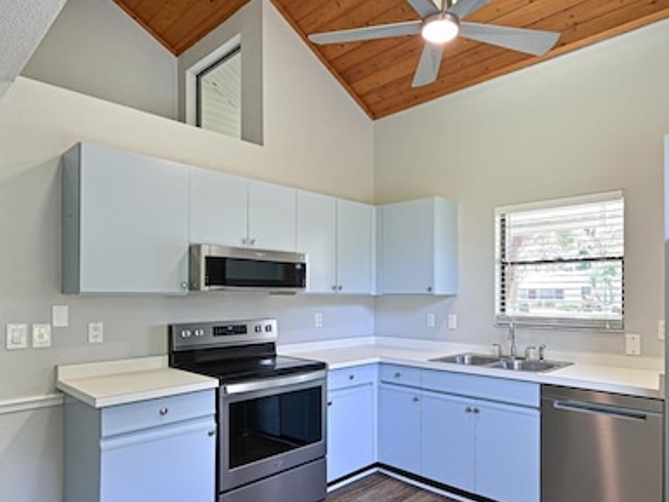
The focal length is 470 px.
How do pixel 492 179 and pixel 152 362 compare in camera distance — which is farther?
pixel 492 179

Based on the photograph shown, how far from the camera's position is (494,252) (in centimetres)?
358

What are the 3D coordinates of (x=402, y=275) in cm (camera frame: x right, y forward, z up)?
(59, 389, -22)

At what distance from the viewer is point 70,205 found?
9.10ft

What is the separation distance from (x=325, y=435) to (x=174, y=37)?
12.4 feet

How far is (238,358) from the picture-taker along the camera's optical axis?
133 inches

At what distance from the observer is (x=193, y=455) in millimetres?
2512

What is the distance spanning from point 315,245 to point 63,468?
6.81 ft

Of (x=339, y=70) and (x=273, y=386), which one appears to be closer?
(x=273, y=386)

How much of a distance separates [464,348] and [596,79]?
7.04 feet

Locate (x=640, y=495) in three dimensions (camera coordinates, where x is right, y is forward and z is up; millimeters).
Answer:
(1559, 2121, -1247)

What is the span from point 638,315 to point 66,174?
3.46 metres

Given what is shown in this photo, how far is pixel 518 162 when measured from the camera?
3493 mm

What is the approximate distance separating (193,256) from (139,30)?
2743 millimetres

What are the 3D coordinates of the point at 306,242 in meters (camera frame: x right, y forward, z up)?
(-0.18, 3.61, 0.05)

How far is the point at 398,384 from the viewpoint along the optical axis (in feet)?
11.1

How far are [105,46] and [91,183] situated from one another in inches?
91.0

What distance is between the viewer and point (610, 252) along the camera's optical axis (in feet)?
9.65

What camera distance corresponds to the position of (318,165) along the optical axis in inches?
167

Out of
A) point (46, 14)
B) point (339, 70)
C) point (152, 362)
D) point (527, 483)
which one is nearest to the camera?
point (46, 14)

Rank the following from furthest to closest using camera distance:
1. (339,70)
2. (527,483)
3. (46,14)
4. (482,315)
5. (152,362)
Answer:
1. (339,70)
2. (482,315)
3. (152,362)
4. (527,483)
5. (46,14)

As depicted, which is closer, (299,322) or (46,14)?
(46,14)

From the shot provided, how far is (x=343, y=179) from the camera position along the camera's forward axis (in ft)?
14.5
